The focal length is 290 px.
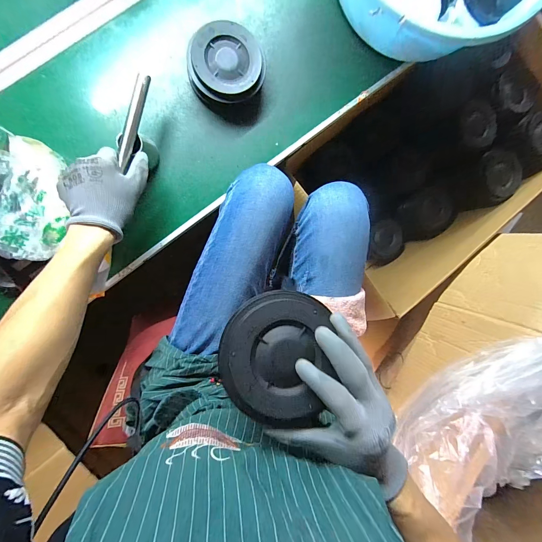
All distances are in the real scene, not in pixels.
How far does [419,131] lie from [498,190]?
0.822ft

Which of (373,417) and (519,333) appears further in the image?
(519,333)

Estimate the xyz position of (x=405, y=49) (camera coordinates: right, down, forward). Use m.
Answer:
(0.228, -0.376, 0.487)

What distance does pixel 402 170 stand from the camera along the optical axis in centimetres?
79.4

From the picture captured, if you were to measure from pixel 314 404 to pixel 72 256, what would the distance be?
0.322 metres

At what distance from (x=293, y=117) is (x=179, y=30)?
9.38 inches

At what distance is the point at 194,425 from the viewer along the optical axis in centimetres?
32.8

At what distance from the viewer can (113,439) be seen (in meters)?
0.540

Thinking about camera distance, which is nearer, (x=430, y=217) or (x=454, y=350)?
(x=454, y=350)

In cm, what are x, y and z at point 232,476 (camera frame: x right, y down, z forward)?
(-3.2, 17.0, 23.7)

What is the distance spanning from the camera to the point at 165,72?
48.5cm

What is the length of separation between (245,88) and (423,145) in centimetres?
53.5

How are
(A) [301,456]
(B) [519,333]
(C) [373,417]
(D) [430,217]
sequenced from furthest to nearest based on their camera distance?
(D) [430,217] → (B) [519,333] → (A) [301,456] → (C) [373,417]

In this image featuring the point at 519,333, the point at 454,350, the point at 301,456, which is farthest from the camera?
the point at 454,350

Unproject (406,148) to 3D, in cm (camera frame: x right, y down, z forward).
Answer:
(36.4, -33.0, 76.8)

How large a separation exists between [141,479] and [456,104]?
954mm

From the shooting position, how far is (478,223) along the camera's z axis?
0.738m

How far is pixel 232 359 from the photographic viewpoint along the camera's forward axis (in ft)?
0.869

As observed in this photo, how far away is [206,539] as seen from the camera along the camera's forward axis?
188 millimetres

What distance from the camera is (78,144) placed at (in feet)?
1.568

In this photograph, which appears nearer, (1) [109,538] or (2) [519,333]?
(1) [109,538]

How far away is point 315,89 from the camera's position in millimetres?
529

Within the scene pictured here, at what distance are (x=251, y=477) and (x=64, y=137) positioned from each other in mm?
557
